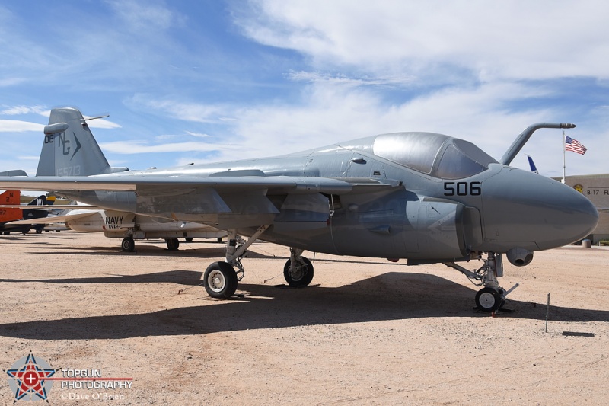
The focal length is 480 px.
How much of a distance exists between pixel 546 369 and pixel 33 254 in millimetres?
22128

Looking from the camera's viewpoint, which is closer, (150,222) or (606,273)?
(606,273)

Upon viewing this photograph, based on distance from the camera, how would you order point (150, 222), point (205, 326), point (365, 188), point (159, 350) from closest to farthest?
point (159, 350)
point (205, 326)
point (365, 188)
point (150, 222)

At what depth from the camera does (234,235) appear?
425 inches

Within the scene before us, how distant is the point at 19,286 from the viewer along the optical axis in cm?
1189

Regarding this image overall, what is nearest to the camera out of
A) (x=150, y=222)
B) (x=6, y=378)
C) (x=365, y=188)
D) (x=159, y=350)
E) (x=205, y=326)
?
(x=6, y=378)

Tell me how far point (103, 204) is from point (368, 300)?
7.42 metres

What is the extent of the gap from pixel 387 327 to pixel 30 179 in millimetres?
6593

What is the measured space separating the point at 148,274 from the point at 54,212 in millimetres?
40270

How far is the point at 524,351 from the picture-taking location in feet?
20.9

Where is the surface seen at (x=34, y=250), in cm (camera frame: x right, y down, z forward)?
(-1362, 242, 2442)

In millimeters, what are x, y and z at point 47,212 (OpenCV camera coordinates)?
(-28350, 1008, 53406)

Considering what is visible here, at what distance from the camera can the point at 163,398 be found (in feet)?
15.0

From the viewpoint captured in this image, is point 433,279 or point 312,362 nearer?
point 312,362

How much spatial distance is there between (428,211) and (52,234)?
50168mm

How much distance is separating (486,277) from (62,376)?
7.41 meters

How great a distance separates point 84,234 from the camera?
53.0 metres

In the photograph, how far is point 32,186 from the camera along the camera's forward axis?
28.5 ft

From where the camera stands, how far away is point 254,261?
796 inches

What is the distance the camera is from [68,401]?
14.9 ft

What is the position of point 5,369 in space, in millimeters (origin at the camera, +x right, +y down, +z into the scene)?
(-3294, 1830, 5336)

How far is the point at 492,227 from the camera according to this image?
8945mm
